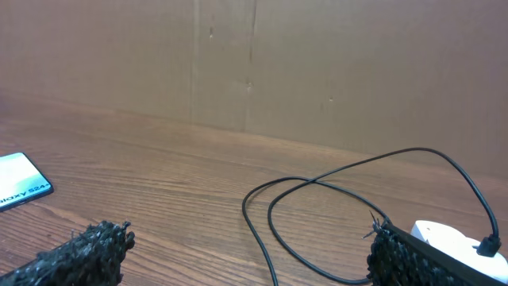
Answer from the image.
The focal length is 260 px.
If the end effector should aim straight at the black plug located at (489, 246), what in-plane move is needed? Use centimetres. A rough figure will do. Right by 25 centimeters / down by 14 centimeters
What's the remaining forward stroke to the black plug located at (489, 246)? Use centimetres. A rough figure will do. 13 centimeters
